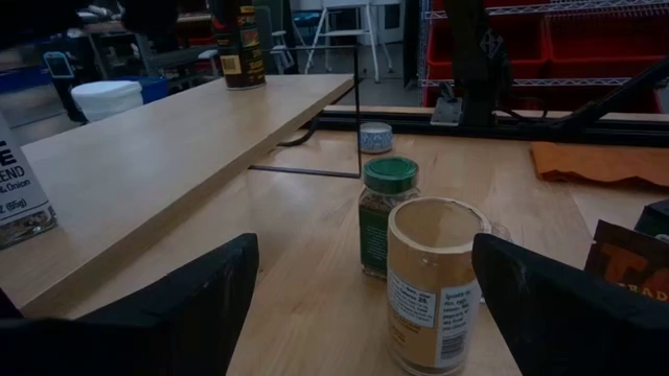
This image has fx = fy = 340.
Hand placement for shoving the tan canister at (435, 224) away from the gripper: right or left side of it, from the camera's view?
left
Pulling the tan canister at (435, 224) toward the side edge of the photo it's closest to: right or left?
right
